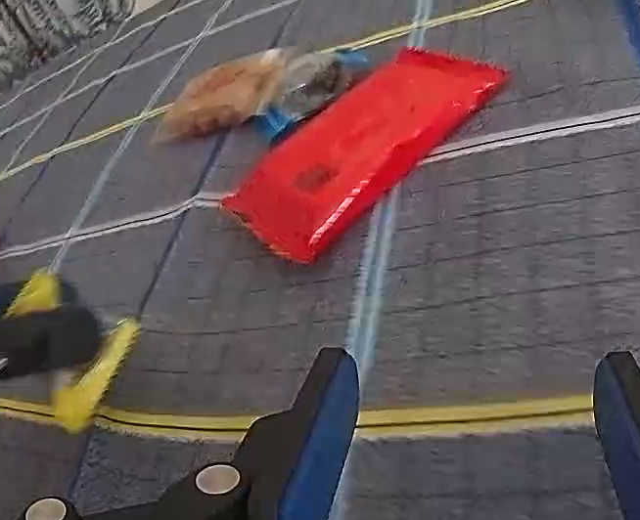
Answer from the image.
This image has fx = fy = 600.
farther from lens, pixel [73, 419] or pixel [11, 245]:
Pixel [11, 245].
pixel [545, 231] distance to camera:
17.0 cm.
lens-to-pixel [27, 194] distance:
42.8 cm.
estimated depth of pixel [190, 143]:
32.8 cm.
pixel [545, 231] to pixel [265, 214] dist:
10.3 cm.
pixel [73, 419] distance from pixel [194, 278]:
7.6 cm.
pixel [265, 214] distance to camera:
22.4 cm.
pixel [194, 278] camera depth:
24.2 cm.
